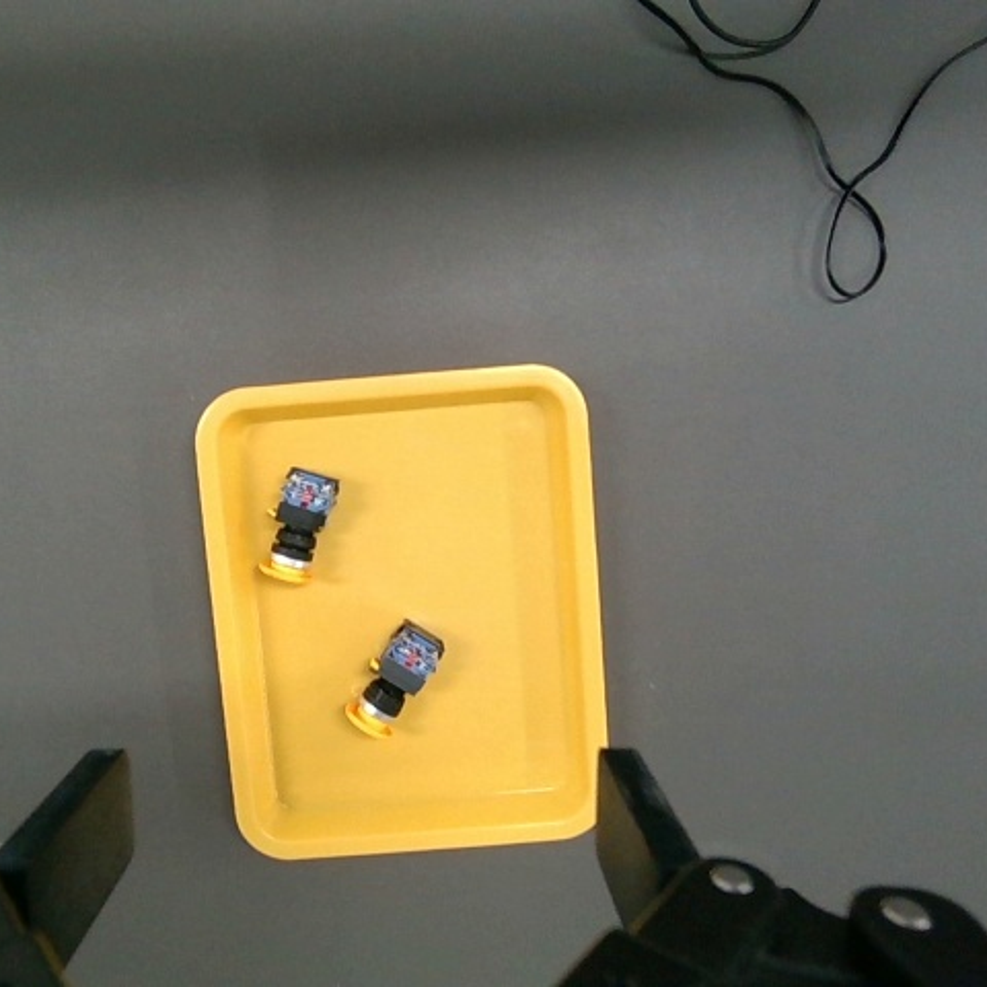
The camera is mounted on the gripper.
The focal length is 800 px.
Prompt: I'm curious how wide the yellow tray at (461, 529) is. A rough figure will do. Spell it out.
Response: twenty-six centimetres

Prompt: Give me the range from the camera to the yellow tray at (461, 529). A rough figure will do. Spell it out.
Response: fifty-seven centimetres

